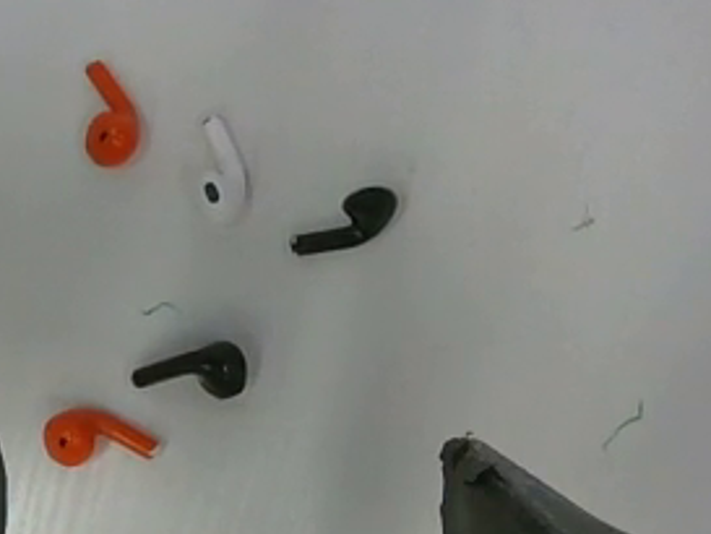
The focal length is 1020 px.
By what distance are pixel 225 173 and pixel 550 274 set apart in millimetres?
98

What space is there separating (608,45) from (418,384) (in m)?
0.114

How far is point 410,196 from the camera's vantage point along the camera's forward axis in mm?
301

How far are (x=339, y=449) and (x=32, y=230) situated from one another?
4.34 inches

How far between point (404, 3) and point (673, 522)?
0.549 ft

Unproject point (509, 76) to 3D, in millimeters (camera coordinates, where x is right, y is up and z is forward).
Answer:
(44, 55, 308)

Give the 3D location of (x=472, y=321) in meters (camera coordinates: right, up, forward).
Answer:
(0.033, -0.016, 0.296)

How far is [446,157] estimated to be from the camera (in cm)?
30.3

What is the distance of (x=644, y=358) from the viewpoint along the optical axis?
0.974ft

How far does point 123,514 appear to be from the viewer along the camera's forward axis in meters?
0.281

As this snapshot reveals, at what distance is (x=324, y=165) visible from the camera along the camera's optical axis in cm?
30.1

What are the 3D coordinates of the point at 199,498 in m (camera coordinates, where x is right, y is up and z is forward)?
(-0.044, -0.066, 0.283)

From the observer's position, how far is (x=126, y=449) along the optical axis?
0.283m

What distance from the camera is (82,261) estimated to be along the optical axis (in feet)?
0.959

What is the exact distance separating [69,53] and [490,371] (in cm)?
15.6

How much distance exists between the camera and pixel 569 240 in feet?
0.988

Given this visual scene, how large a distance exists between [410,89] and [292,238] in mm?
56

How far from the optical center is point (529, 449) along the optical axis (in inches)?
11.45

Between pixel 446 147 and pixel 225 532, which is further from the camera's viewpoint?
pixel 446 147

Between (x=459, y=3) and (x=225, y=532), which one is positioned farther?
(x=459, y=3)
